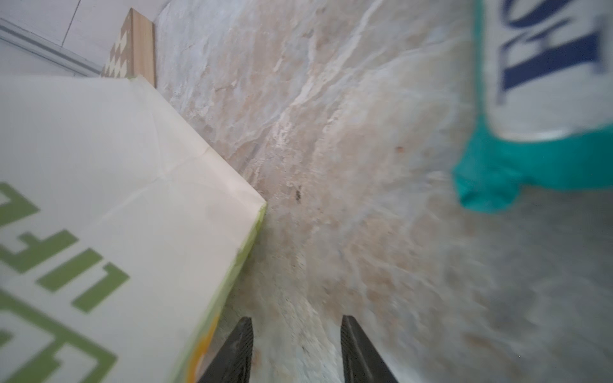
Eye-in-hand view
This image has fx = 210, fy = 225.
[request] Give me the range from the camera to point (256, 14).
[reply] 191 millimeters
[request] Give me the range from the camera to point (363, 297).
[reply] 115 millimeters
[request] Give me the range from the camera to point (470, 345).
[reply] 88 millimeters
